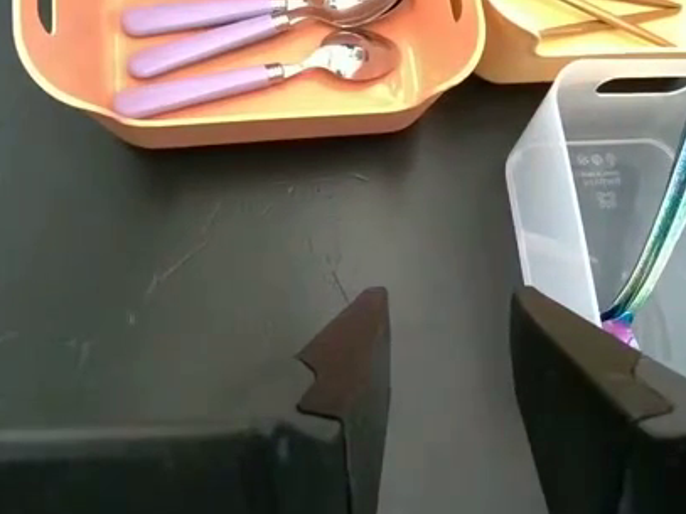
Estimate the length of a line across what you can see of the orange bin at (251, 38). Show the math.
Physical span ≈ 20.1 cm
Opposite edges: (16, 38), (482, 38)
Apparent span = 482 - 16 = 466 px
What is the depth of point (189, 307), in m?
0.28
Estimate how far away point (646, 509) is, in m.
0.06
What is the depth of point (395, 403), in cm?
28.8
